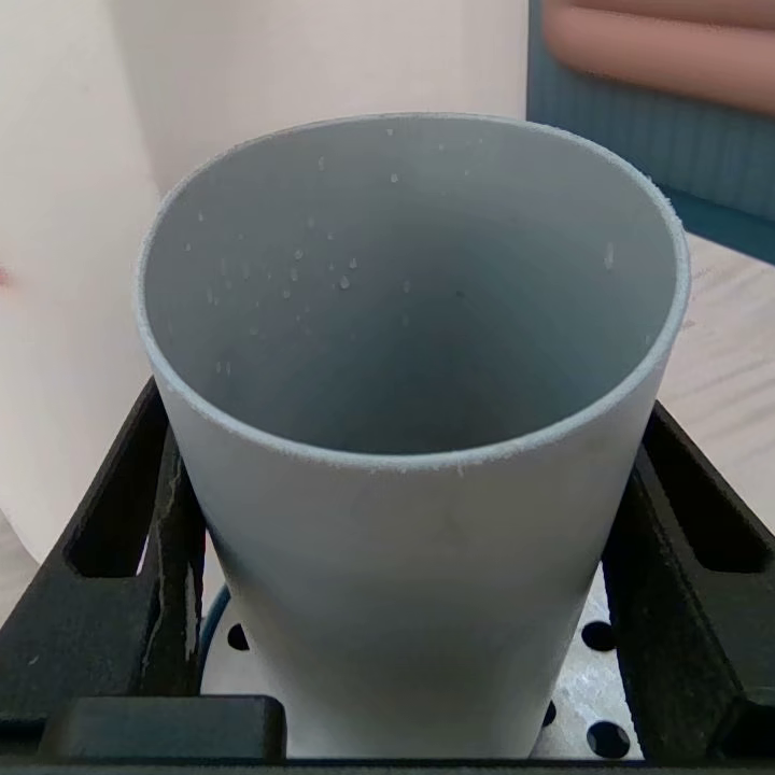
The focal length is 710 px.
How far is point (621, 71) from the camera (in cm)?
107.6
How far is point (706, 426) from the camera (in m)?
0.28
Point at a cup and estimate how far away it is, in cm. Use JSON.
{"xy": [416, 272], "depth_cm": 12.5}
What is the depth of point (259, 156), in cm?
10.7
